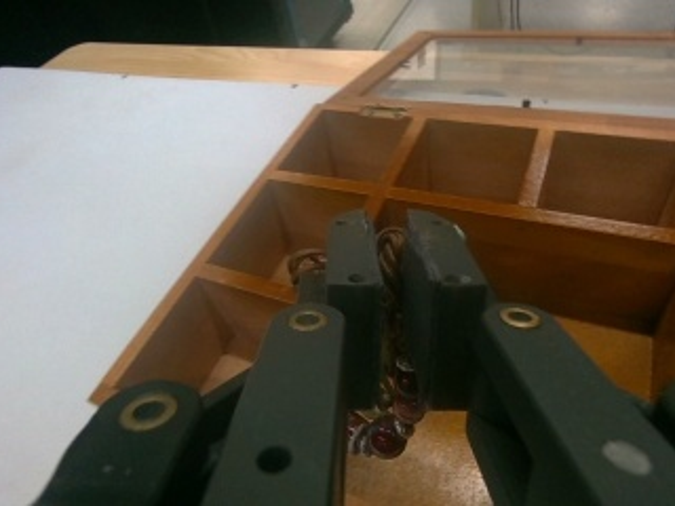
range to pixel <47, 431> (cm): 22.1
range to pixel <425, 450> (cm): 17.9
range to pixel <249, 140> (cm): 34.8
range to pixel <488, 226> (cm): 19.2
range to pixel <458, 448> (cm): 17.7
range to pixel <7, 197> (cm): 36.4
